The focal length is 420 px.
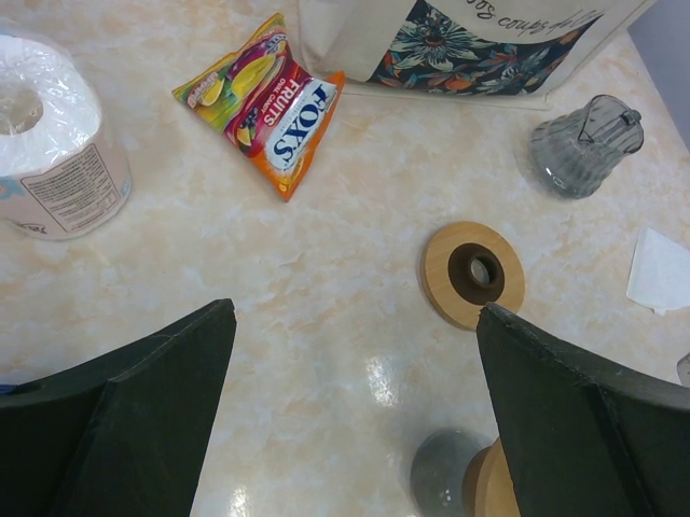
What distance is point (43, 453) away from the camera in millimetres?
60

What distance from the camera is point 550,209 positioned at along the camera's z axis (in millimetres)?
520

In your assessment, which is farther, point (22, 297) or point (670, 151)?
point (670, 151)

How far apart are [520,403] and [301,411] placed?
0.927 feet

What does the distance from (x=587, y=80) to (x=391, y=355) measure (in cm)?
52.9

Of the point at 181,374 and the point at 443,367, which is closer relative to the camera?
the point at 181,374

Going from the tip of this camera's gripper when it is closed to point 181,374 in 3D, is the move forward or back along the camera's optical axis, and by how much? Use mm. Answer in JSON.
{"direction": "back", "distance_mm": 43}

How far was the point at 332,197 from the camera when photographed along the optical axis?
0.436 meters

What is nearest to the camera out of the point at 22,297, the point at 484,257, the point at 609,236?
the point at 22,297

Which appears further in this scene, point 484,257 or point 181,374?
point 484,257

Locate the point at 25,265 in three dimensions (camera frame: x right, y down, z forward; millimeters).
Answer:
(-262, 5, 336)

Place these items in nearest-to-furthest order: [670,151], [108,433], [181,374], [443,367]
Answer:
1. [108,433]
2. [181,374]
3. [443,367]
4. [670,151]

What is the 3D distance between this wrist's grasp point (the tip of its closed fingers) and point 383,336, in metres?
0.263

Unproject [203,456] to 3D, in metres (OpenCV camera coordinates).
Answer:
(-0.043, 0.057, 0.122)

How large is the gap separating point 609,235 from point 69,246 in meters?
0.598

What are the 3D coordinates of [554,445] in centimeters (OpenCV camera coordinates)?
(4.5, 4.1, 9.1)

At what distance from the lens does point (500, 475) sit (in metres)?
0.248

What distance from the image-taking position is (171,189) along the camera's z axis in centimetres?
39.0

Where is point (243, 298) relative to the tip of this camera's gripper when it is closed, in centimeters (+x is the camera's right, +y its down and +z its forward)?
(-9.7, 1.7, 22.9)

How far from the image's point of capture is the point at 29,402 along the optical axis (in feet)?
0.200

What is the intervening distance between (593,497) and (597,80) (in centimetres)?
71.9

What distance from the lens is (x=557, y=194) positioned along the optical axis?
20.89 inches

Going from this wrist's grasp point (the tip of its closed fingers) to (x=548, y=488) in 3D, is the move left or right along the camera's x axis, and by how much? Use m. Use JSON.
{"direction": "right", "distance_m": 0.044}

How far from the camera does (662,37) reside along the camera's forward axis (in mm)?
702

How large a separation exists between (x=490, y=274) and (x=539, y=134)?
7.90 inches

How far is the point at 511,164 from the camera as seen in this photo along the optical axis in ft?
1.721

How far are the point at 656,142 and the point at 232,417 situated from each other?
694mm
